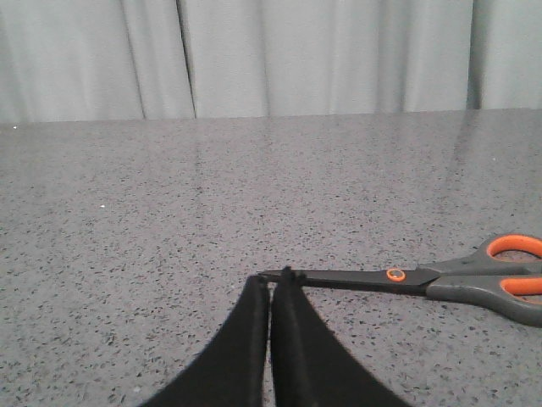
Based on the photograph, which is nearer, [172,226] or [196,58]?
[172,226]

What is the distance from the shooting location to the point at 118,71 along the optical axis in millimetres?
551

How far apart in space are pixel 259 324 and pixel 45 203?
34.2 cm

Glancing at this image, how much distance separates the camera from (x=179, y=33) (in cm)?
53.5

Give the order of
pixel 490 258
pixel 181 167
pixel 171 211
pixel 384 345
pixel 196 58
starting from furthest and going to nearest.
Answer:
pixel 196 58 → pixel 181 167 → pixel 171 211 → pixel 490 258 → pixel 384 345

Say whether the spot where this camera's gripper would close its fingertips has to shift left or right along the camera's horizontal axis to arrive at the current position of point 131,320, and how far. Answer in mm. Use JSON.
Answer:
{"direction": "left", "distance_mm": 76}

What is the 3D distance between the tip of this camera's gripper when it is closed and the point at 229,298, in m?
0.14

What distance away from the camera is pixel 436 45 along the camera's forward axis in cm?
56.9

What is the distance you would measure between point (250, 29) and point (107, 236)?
1.154 ft

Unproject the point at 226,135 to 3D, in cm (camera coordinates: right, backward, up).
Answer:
(-5.7, -52.8, 6.5)

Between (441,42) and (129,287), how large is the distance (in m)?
0.51

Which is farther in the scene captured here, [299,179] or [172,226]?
[299,179]

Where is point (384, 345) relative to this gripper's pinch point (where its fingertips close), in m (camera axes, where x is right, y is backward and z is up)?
(0.057, -0.095, -0.047)

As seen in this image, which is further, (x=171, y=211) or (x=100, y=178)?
(x=100, y=178)

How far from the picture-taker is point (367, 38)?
55.9cm

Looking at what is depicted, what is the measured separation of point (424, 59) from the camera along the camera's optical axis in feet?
1.88

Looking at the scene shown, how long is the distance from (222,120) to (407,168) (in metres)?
0.28

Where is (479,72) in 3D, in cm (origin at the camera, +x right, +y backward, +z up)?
(29.9, -60.6, 16.4)

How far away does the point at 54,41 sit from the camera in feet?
1.74

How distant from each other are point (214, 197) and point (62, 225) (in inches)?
4.81

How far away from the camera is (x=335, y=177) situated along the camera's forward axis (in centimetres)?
40.6

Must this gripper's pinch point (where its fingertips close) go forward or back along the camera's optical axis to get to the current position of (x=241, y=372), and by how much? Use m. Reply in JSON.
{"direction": "back", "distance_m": 0.047}

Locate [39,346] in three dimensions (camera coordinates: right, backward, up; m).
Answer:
(-0.119, -0.216, -0.082)

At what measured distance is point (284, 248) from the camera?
293 millimetres

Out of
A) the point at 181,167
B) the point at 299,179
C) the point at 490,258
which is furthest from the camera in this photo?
the point at 181,167

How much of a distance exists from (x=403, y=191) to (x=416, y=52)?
0.926ft

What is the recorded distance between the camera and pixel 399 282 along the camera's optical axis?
0.804ft
